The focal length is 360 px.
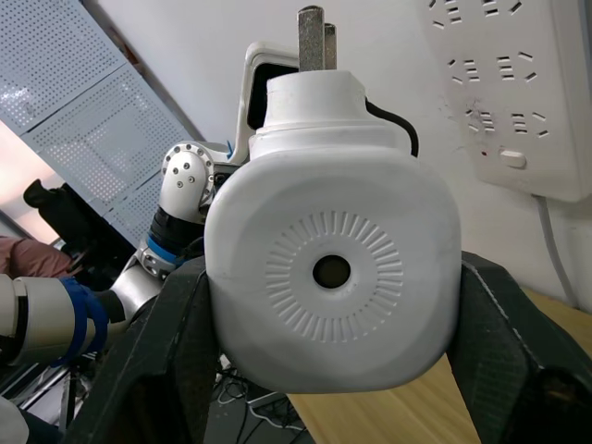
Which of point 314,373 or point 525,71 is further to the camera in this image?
point 525,71

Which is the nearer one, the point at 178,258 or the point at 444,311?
the point at 444,311

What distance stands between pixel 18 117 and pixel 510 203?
138.5 cm

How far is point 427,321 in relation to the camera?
0.08 meters

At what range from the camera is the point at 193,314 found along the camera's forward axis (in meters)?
0.07

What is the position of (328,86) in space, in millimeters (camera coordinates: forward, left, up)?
(79, -7, 29)

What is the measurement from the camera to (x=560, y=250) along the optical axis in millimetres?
338

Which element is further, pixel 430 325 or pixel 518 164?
pixel 518 164

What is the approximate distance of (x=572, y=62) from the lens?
0.20 m

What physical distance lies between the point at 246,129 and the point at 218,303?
0.542ft

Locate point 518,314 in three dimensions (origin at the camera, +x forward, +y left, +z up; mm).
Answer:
(64, -40, -17)

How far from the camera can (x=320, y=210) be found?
0.248 feet

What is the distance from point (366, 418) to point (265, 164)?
1.306 feet

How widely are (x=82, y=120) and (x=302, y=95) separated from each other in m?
1.35

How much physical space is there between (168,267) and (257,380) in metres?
0.28

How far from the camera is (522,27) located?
0.20m

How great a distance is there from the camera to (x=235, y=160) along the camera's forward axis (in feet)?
0.83

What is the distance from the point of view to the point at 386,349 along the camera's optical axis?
8.0 cm

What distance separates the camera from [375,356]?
81 mm

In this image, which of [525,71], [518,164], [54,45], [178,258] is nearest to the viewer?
[525,71]

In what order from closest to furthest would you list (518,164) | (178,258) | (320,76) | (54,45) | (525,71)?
(320,76) → (525,71) → (518,164) → (178,258) → (54,45)

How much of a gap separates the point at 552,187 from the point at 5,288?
413 mm

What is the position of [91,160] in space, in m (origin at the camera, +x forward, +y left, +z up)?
(1.242, 0.715, 0.204)
